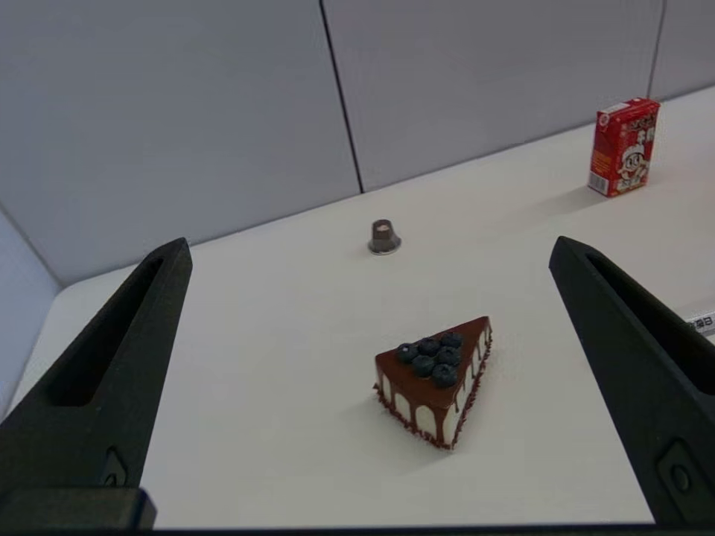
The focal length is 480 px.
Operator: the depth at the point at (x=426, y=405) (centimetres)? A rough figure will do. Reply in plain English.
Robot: The range from the camera to the point at (x=426, y=405) is 31 cm.
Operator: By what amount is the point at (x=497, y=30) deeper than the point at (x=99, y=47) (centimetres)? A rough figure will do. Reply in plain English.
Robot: With the point at (x=99, y=47) set to zero depth, the point at (x=497, y=30) sits at 9 cm.
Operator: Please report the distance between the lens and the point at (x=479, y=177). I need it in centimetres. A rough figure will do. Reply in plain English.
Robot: The camera is separated from the point at (x=479, y=177) by 60 cm.
